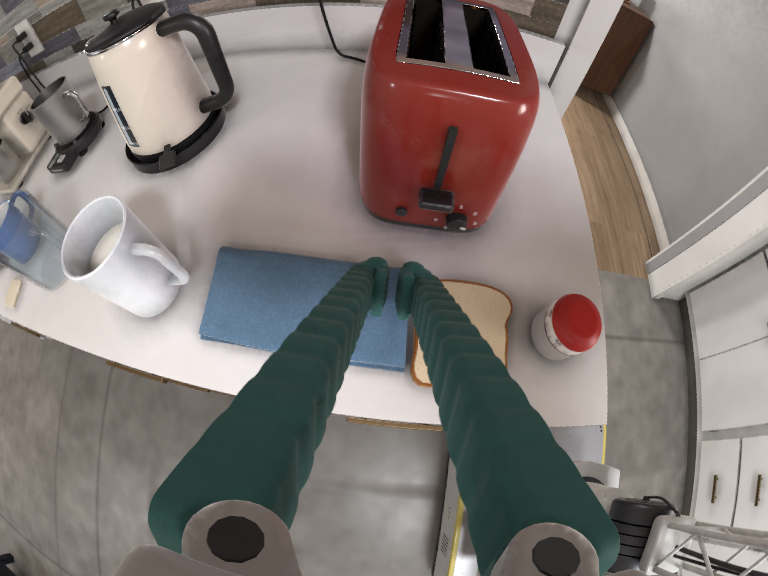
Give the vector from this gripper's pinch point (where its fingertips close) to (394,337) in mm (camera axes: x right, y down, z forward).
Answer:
(3, 50, 29)

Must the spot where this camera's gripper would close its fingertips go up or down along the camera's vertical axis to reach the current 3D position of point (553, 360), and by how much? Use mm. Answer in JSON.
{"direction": "down", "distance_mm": 82}

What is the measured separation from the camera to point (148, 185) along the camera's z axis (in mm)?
402

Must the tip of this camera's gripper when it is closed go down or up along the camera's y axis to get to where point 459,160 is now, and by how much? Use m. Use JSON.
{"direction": "up", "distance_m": 0.110}

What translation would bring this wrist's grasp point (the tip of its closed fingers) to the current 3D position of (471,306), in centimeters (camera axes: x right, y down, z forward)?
(8.4, 2.0, 4.1)

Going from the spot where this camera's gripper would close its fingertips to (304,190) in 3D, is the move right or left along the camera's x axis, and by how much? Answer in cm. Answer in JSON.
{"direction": "left", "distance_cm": 10.7}

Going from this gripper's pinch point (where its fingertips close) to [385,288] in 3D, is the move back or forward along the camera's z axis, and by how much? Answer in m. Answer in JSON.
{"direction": "back", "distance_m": 0.026}

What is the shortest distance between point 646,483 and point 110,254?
1.930 metres

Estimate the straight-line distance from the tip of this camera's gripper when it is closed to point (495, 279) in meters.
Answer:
0.138

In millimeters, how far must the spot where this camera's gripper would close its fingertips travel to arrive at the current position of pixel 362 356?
76

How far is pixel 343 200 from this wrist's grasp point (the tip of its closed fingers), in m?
0.154

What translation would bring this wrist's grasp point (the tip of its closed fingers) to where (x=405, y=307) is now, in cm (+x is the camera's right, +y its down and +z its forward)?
(1.0, 1.7, -3.1)

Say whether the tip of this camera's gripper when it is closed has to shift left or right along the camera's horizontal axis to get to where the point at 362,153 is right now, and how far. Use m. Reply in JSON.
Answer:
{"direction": "left", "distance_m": 0.029}

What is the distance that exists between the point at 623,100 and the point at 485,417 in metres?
2.815

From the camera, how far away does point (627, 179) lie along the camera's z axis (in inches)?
66.60

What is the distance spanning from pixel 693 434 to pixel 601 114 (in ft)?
7.268

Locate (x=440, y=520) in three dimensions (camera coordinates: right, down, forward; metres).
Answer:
(0.192, 0.790, 0.949)

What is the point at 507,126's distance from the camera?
9.27 inches

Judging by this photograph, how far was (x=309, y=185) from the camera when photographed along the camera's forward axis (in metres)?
0.406

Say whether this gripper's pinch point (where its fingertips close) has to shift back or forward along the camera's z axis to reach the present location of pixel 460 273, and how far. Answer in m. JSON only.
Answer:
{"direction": "forward", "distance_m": 0.069}
